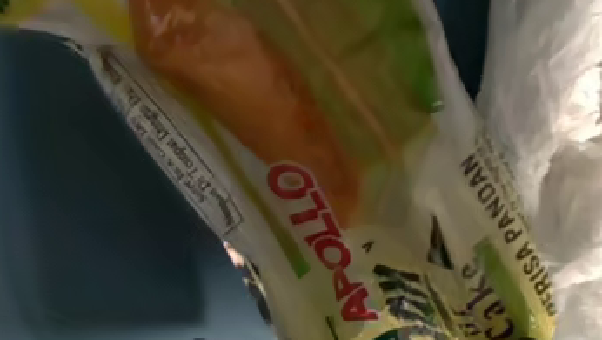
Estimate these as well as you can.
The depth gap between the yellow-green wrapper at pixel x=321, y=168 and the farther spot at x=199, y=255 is 27 mm.
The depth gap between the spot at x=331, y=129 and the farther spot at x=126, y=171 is 23 mm.
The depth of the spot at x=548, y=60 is 78 mm.
